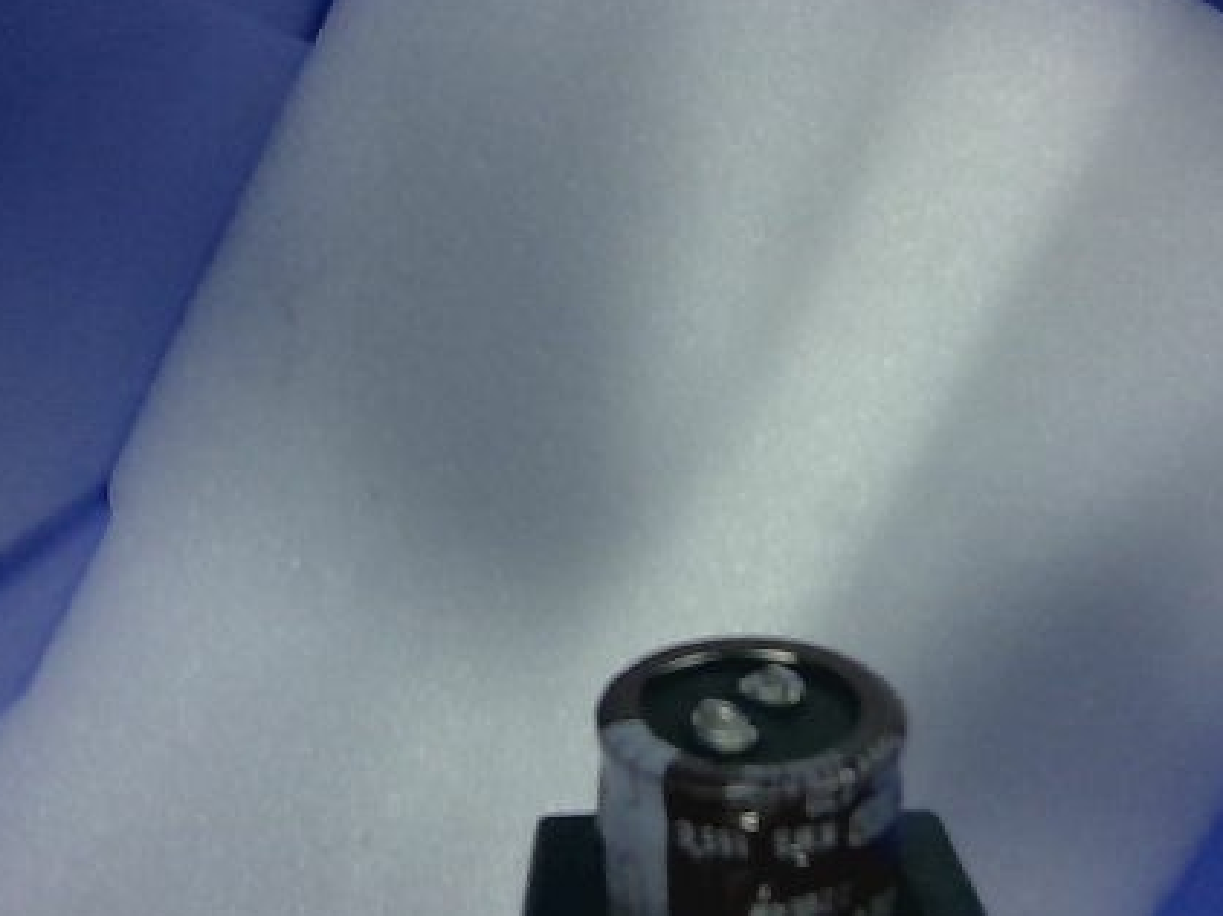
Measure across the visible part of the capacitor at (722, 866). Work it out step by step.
Physical size ≈ 2.7 cm
Edges: (607, 866), (894, 866)
Size in the image = 894 − 607 = 287 px
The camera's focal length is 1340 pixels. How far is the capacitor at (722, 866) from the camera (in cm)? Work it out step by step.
Distance from the camera = focal length × physical size ÷ size in the image = 1340 × 2.7 ÷ 287 = 12.6 cm
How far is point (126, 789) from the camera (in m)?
0.233
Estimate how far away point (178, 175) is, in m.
0.185
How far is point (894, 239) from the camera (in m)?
0.221
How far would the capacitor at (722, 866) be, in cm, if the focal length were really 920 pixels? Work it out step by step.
Distance from the camera = focal length × physical size ÷ size in the image = 920 × 2.7 ÷ 287 = 8.7 cm
